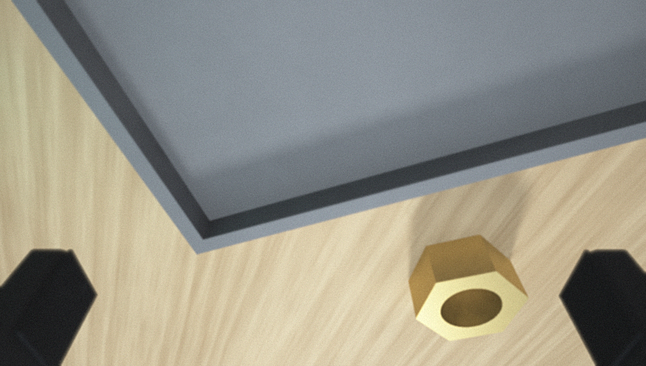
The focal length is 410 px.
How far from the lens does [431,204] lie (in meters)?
0.161

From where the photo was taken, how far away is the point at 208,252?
6.98 inches

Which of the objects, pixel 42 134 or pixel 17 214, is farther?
pixel 17 214

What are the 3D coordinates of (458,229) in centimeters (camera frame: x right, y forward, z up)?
(5.5, 16.8, -1.9)

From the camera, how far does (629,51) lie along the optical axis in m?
0.123

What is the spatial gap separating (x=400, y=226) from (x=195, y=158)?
0.084m

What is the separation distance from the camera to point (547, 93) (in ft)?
0.430

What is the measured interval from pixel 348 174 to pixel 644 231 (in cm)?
12.5

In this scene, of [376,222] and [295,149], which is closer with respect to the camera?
[295,149]

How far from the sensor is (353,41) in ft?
0.401

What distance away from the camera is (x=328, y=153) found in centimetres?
14.5

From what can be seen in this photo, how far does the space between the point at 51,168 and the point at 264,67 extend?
0.092m

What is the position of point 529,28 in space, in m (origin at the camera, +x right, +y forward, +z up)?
(0.060, 0.120, 0.045)

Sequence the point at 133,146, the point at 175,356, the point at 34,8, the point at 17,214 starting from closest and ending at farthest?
1. the point at 34,8
2. the point at 133,146
3. the point at 17,214
4. the point at 175,356

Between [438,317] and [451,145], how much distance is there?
73mm

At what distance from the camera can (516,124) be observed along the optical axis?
0.451ft

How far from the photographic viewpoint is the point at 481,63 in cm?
12.6
